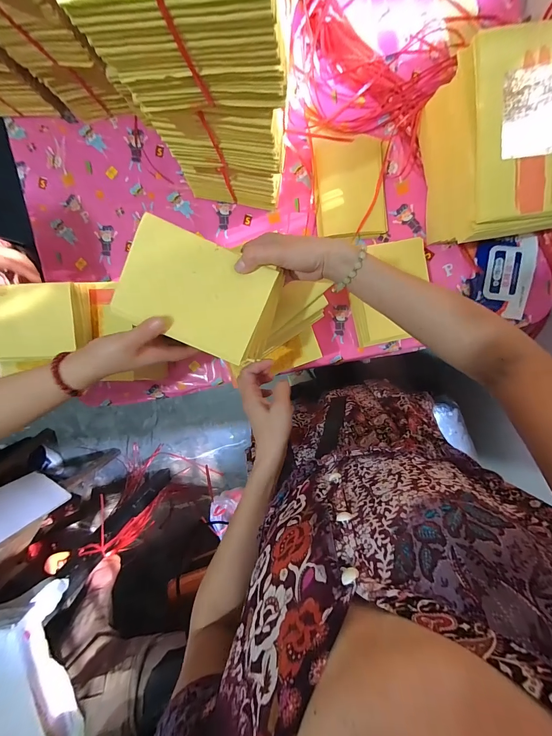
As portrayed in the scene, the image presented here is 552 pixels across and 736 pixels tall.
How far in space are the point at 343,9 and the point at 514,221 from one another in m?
0.50

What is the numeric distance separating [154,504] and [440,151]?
4.522 ft

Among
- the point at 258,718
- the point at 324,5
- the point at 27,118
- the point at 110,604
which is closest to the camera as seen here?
the point at 258,718

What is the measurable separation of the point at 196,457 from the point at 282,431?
116.3 cm

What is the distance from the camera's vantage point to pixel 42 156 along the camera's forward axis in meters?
0.60

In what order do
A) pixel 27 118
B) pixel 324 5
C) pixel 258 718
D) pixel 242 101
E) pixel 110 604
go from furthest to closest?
pixel 110 604
pixel 27 118
pixel 324 5
pixel 242 101
pixel 258 718

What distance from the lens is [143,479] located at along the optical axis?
4.604ft

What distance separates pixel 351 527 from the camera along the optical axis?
243mm

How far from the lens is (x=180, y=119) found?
378 millimetres

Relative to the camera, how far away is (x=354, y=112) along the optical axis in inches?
22.70

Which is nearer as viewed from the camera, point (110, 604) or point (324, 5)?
point (324, 5)

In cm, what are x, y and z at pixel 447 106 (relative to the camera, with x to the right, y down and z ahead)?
(26.8, -40.8, 47.6)

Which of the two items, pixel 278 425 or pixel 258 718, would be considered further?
pixel 278 425

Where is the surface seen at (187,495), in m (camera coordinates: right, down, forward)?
(-0.420, 0.605, 1.445)

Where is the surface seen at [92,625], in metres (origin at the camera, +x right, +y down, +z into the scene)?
(-0.542, 0.761, 0.900)

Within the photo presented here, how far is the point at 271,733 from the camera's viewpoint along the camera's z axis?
162 mm

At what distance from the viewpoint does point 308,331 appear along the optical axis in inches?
20.47

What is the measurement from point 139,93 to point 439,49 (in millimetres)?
564

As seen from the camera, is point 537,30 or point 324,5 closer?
point 537,30

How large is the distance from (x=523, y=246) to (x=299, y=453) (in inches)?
21.79

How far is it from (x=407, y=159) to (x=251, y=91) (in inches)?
15.35

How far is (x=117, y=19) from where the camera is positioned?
24.4 cm

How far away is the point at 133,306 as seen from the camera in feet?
1.13
